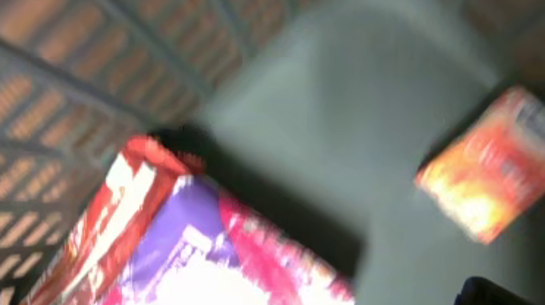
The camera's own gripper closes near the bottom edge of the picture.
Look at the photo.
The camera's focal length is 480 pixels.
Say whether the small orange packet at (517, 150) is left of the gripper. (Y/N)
N

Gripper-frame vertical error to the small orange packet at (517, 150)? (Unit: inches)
down by 1.9 in

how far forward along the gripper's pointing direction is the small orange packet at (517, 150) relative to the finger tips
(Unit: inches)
6.2 in

